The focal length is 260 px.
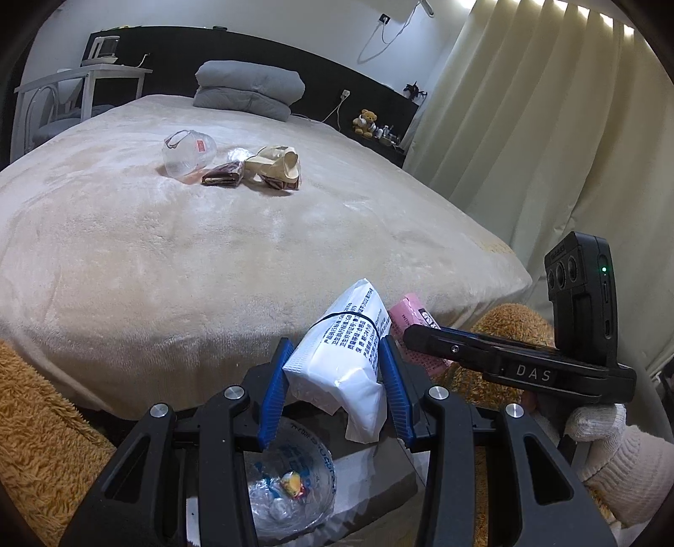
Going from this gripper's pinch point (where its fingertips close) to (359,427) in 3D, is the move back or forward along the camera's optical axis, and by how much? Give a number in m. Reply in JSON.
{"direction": "back", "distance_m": 0.037}

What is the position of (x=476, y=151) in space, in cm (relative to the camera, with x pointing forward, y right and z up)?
(146.9, 96.4, 90.4)

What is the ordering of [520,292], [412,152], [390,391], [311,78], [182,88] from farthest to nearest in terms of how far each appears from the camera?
[412,152] > [311,78] > [182,88] > [520,292] > [390,391]

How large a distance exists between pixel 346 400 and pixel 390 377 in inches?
0.75

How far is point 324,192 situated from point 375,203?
0.399ft

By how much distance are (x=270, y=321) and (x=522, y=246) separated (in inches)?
52.87

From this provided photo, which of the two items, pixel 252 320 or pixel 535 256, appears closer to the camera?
pixel 252 320

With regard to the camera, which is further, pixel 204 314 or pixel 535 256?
pixel 535 256

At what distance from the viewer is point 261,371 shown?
93mm

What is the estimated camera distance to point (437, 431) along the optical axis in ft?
0.210

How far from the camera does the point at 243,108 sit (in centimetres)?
121.0

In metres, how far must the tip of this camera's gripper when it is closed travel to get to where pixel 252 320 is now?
0.121

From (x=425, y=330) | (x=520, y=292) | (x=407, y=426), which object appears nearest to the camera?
(x=407, y=426)

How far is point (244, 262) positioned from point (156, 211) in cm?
11.9

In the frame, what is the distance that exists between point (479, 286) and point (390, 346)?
1.445ft

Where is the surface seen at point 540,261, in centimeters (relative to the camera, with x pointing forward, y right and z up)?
(104.6, 104.4, 10.4)

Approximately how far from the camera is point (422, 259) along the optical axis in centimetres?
42.1

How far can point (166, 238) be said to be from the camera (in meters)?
0.219

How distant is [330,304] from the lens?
0.904 feet

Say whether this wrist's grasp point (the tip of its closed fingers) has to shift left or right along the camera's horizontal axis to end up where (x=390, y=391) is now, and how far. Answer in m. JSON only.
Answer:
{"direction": "right", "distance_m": 0.020}

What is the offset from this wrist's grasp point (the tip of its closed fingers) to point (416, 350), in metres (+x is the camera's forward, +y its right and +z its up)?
(0.040, 0.054, -0.013)

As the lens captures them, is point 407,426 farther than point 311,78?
No

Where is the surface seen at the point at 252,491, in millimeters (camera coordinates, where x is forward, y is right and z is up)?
(392, -182, -444)

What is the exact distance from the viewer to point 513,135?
44.48 inches

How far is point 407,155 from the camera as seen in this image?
6.812ft

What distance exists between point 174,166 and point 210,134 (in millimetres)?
356

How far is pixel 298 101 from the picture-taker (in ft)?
5.540
